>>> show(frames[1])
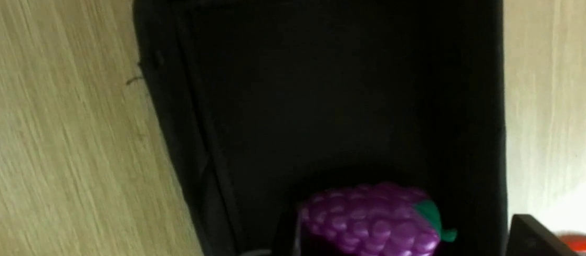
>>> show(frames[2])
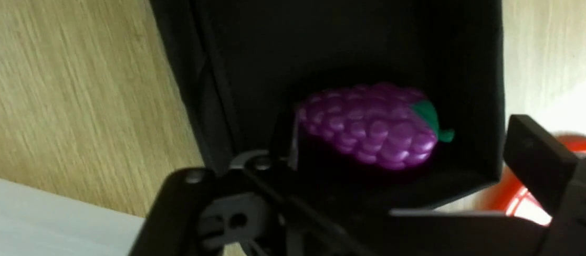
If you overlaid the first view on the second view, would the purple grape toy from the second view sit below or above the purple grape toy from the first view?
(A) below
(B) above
(B)
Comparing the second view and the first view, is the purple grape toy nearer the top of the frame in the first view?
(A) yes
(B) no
(B)
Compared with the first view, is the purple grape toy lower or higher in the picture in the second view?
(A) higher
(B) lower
(A)
